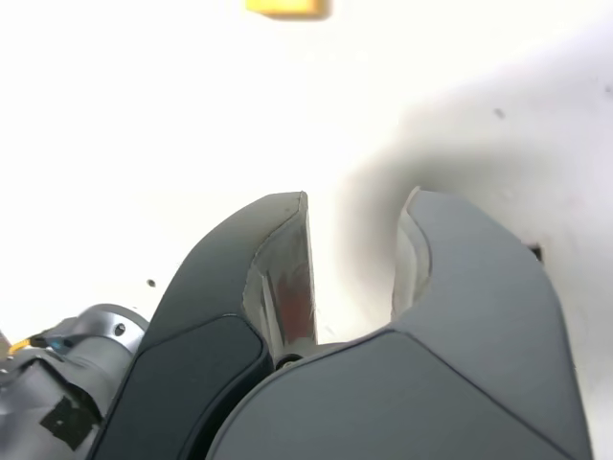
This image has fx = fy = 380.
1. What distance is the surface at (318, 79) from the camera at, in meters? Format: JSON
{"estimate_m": 0.248}
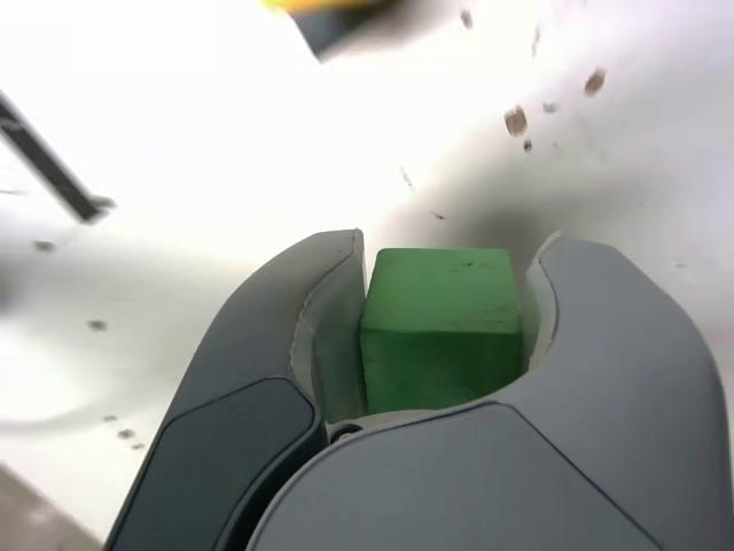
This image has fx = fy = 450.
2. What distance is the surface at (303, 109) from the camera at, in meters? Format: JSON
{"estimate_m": 0.243}
